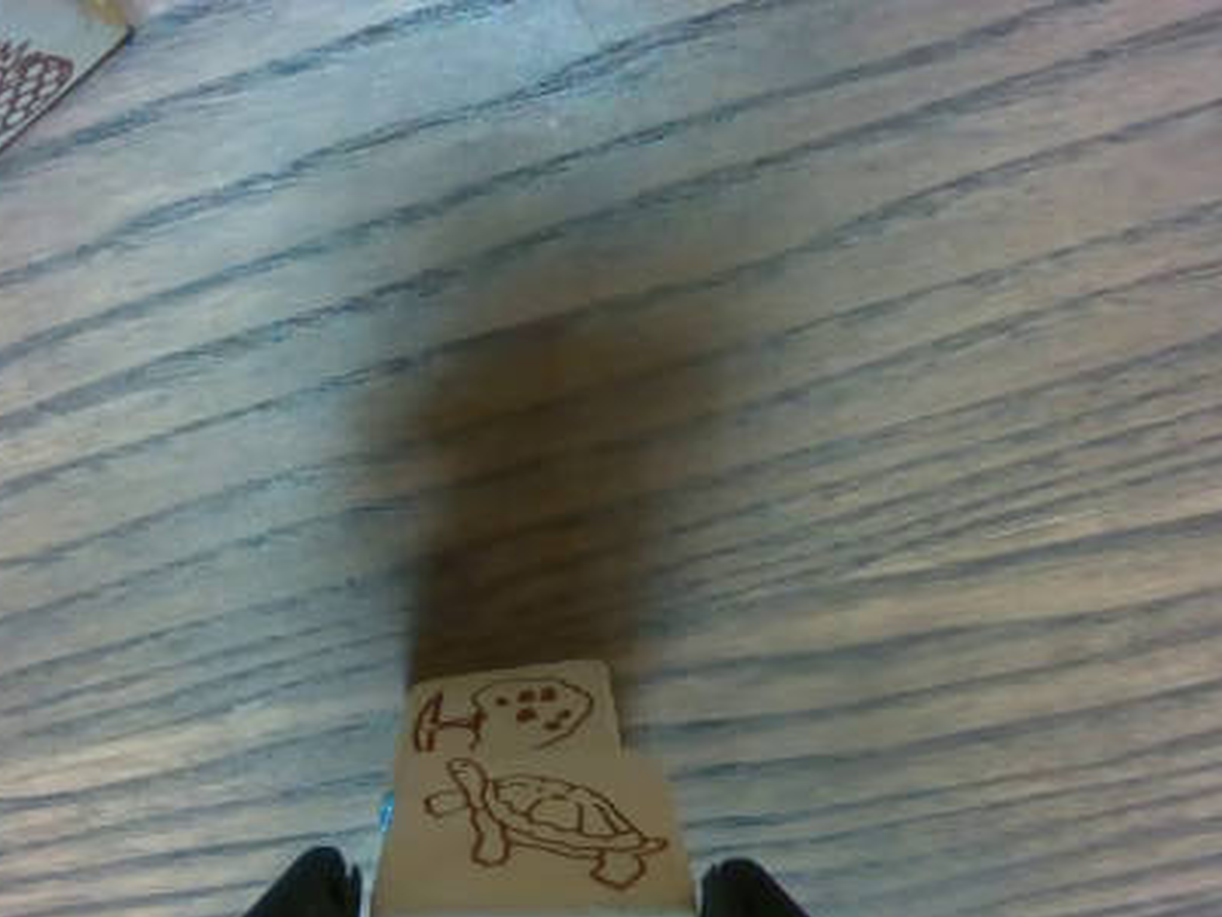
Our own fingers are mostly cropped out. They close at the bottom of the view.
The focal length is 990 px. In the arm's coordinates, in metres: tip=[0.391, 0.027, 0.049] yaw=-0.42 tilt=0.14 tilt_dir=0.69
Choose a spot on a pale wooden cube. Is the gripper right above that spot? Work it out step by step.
Pale wooden cube: at (536, 884)
Going straight down, the gripper lands at: (553, 909)
Error right in the picture ≈ -0.002 m
Error up in the picture ≈ 0.005 m
Picture right, in the arm's axes = (cos(yaw), sin(yaw)) = (cos(-0.42), sin(-0.42)) = (0.913, -0.408)
Picture up, in the arm's axes = (-sin(yaw), cos(yaw)) = (0.408, 0.913)
Move = error right × picture right + error up × picture up = -0.002 × (0.913, -0.408) + 0.005 × (0.408, 0.913) = (0.000, 0.005) m
New position = tip + move = (0.391, 0.027) + (0.000, 0.005) = (0.391, 0.032) m
Length of the move = √(0.000² + 0.005²) = 0.005 m
Lined up (within 0.02 m)? 0.005 < 0.02, so yes
